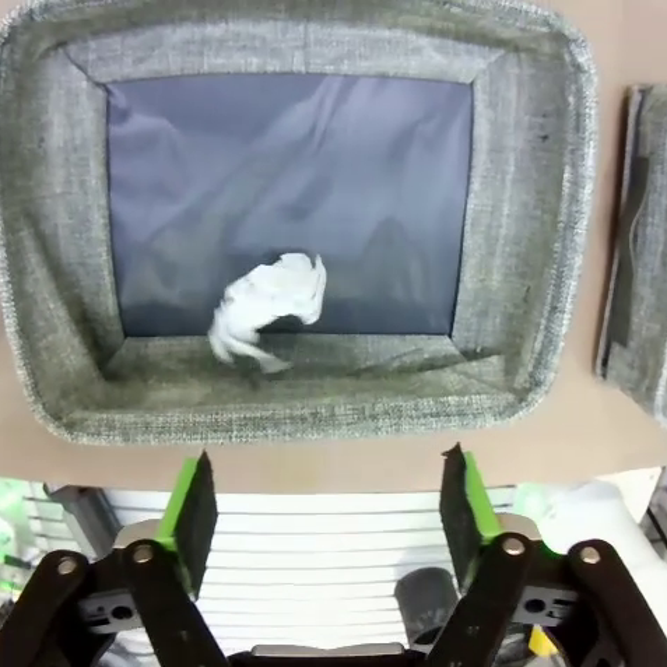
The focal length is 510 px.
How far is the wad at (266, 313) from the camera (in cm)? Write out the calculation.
Physical size ≈ 7.1 cm
Opposite edges: (245, 356), (297, 252)
Size in pixels = √((297 − 245)² + (356 − 252)²) = 116 px
Distance from the camera = focal length × physical size ÷ size in pixels = 510 × 7.1 ÷ 116 = 31.2 cm
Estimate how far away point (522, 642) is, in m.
0.652
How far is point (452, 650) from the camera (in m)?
0.073
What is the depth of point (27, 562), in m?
0.527
